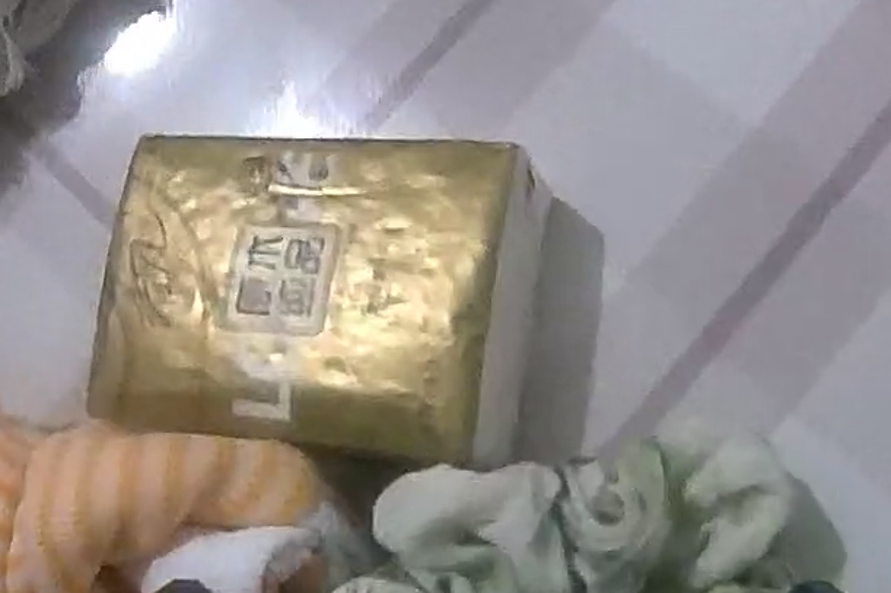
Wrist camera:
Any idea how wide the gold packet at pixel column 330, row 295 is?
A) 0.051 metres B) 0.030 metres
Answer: A
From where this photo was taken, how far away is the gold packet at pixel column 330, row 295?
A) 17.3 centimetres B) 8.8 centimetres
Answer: A
